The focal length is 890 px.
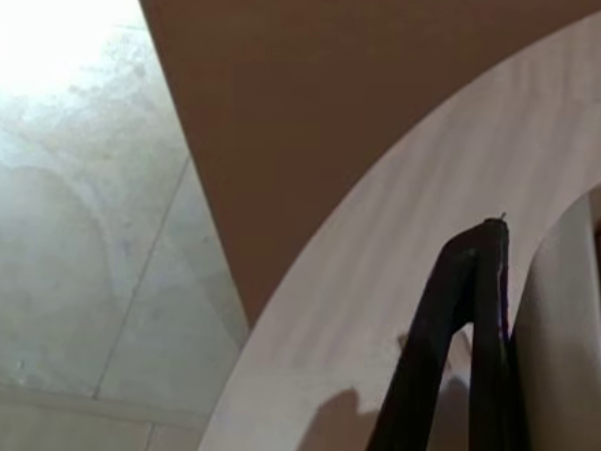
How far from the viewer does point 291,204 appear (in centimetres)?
75.5

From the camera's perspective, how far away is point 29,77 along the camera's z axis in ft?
5.097

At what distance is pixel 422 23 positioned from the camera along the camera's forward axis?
0.562m

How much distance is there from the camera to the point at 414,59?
0.589m

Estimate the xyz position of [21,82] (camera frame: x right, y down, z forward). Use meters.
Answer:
(-0.422, -0.219, 1.548)

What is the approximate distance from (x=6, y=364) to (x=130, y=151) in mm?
371

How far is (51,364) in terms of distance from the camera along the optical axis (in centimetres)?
123.7

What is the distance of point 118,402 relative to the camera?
3.903 feet

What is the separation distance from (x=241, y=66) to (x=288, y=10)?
6.8 centimetres

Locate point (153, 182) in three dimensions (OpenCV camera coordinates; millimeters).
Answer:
(-205, -60, 1397)

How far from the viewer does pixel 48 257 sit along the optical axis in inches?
52.84

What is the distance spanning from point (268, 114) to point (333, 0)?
4.94 inches

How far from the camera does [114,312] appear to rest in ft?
4.177

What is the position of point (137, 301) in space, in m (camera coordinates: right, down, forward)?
(-0.212, 0.105, 1.277)

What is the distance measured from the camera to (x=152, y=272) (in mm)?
1304

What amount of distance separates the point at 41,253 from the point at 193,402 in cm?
33.5
